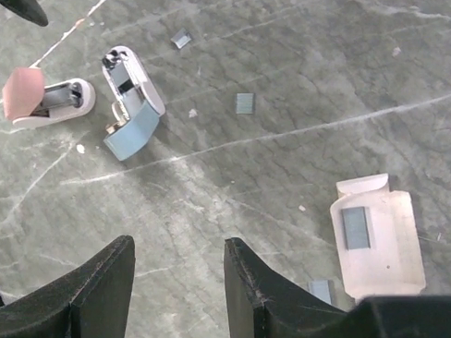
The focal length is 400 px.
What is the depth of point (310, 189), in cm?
25.3
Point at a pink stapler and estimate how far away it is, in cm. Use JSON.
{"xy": [42, 96], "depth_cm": 30.0}
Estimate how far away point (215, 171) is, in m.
0.27
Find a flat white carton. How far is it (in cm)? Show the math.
Location: (378, 236)
Edge pixels: (337, 245), (416, 230)
Apparent span = √((416 − 337)² + (245 − 230)²) = 80 px
Real span ≈ 4.3 cm
Distance from the camera = focal length × real span / apparent span = 400 × 4.3 / 80 = 21.5 cm
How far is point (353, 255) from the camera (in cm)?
23.3
